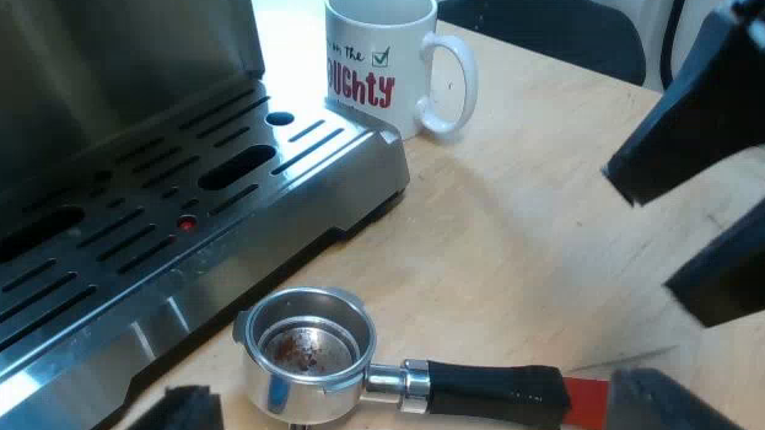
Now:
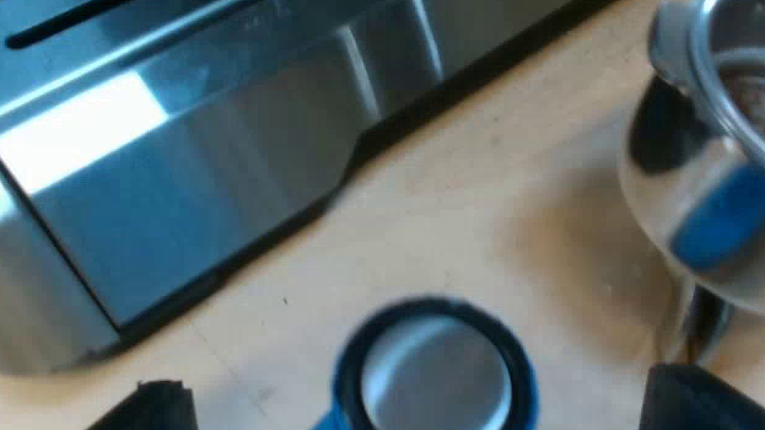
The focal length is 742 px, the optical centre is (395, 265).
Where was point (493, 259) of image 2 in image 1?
hidden
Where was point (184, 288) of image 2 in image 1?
out of view
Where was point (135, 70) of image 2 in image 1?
[22, 371]
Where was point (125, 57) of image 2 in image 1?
[16, 367]
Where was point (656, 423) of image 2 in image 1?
on the gripper
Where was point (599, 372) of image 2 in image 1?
out of view
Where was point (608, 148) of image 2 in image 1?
hidden
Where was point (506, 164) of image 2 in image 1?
[219, 377]
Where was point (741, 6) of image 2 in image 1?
[279, 305]
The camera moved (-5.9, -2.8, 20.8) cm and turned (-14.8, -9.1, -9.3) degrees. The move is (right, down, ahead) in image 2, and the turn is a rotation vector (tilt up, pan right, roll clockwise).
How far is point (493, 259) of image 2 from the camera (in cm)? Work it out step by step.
Match in image 1: hidden, so can't triangulate
Depth ≈ 18.2 cm
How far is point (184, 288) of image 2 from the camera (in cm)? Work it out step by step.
Match in image 1: out of view, so can't triangulate
Depth ≈ 15.8 cm
